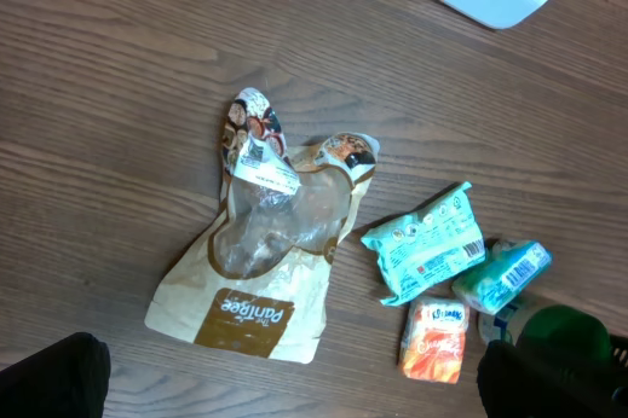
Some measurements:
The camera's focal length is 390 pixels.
Q: Operator question: is the teal packet at (427, 243) to the gripper's left in this view?
1) Yes
2) No
A: 2) No
Q: Lateral shift needed to align the end effector with the white barcode label at (473, 249)?
1) right by 16.9 cm
2) left by 16.9 cm
A: 1) right by 16.9 cm
Q: Would you say the brown bag at (242, 290) is less than 30 cm from the gripper's fingertips?
1) Yes
2) No
A: 1) Yes
